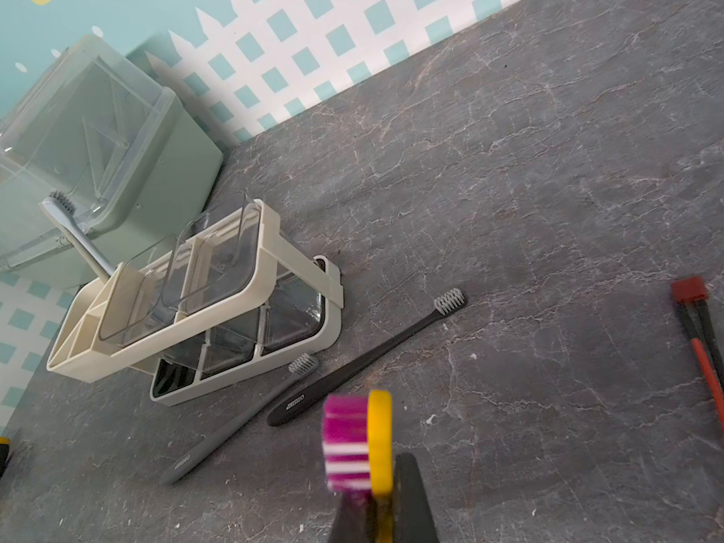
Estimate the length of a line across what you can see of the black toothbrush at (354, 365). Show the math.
Real size ≈ 18.4 cm
Endpoints: (268, 422), (463, 293)
Size in the image = √((463 − 268)² + (422 − 293)²) = 234 px
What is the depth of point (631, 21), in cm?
31.7
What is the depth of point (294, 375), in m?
0.323
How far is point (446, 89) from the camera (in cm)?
40.5
